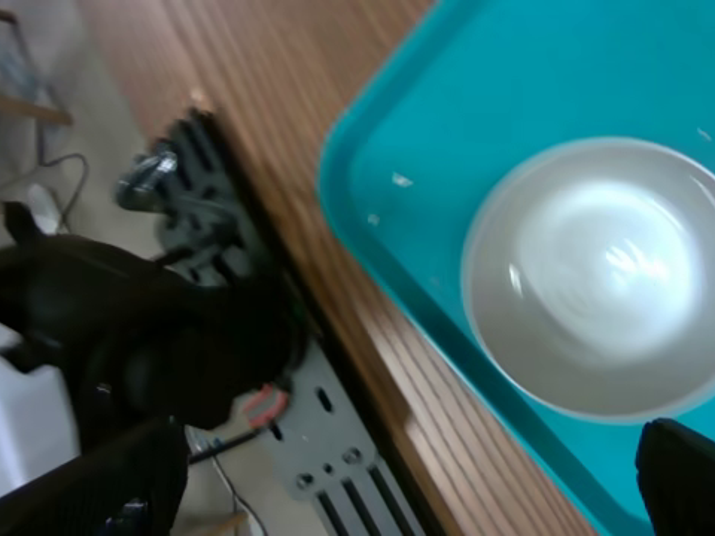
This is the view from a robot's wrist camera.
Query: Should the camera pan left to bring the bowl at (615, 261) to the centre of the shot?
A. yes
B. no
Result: B
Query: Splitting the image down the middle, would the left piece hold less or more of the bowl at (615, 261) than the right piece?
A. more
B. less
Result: B
